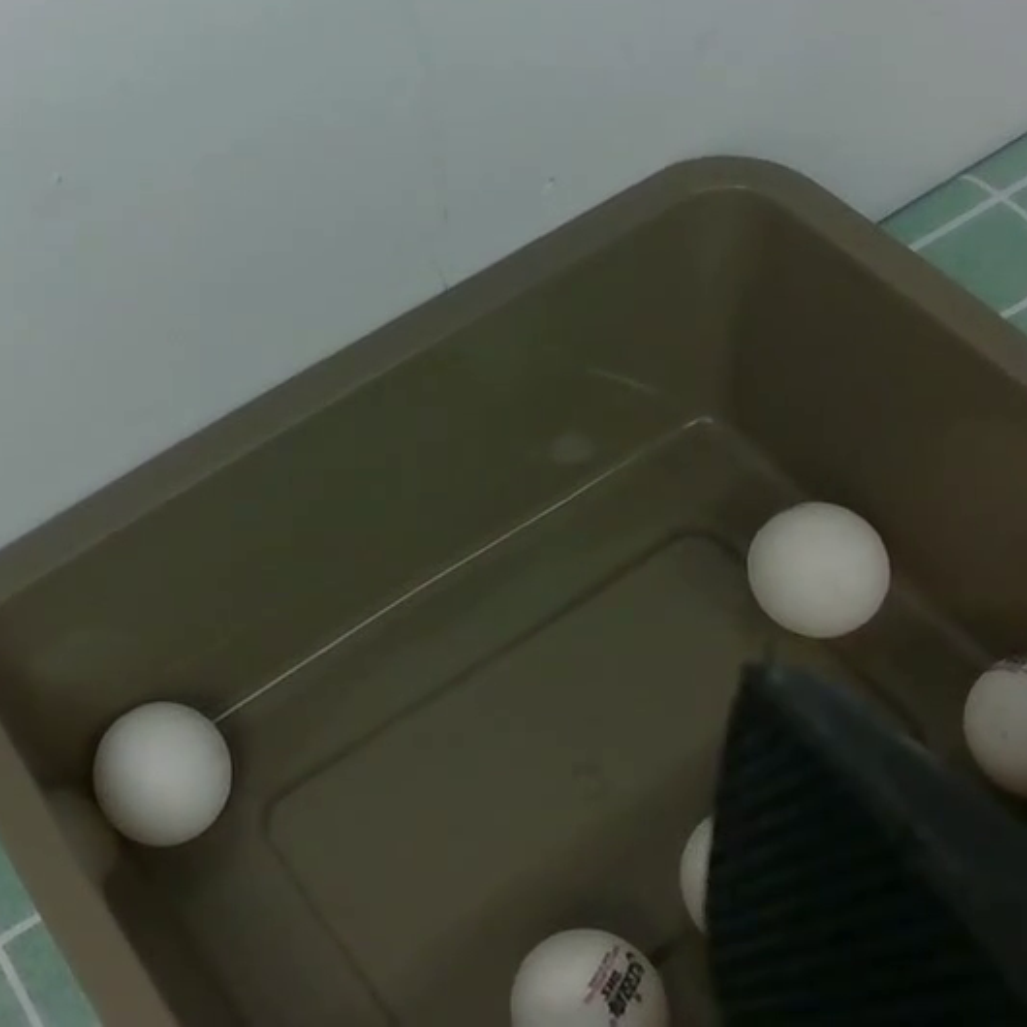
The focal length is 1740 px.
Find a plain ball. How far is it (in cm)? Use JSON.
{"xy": [161, 768], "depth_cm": 51.1}
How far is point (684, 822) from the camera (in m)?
0.514
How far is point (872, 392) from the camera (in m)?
0.546
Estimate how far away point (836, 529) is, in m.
0.533
